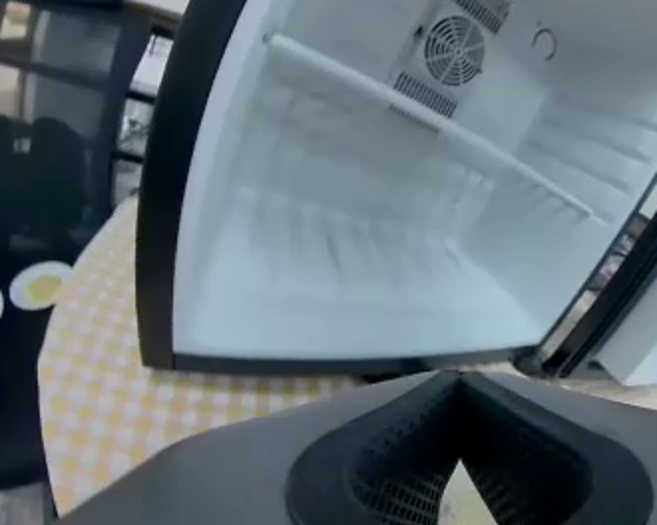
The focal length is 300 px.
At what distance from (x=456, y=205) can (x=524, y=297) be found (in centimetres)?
17.1

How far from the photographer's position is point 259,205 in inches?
13.74

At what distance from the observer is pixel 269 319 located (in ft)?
0.757

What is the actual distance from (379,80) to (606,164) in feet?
0.945

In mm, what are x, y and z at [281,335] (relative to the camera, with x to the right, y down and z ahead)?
(-34, 51, 224)

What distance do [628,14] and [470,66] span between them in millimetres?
200

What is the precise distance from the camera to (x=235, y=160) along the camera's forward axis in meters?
0.331

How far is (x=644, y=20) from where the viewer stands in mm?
132

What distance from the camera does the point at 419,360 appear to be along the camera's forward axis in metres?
0.256

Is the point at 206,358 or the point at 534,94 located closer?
the point at 206,358

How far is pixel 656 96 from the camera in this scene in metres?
0.165

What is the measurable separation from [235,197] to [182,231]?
7.78 inches

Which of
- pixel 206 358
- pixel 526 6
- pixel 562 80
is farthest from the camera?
pixel 562 80

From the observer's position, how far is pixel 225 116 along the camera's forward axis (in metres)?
0.128

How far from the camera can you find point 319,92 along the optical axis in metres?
0.303

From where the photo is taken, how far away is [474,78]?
0.986ft

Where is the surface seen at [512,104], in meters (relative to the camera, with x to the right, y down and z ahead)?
(0.239, -0.221, 0.323)

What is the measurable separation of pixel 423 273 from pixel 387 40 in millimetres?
273

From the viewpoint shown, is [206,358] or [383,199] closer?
[206,358]

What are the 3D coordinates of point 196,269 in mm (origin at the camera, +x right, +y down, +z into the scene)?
(-76, 5, 183)

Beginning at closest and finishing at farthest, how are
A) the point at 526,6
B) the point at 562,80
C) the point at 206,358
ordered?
the point at 206,358
the point at 526,6
the point at 562,80

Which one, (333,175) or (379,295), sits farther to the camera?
(333,175)

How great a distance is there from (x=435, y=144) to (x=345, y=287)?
22.2 centimetres
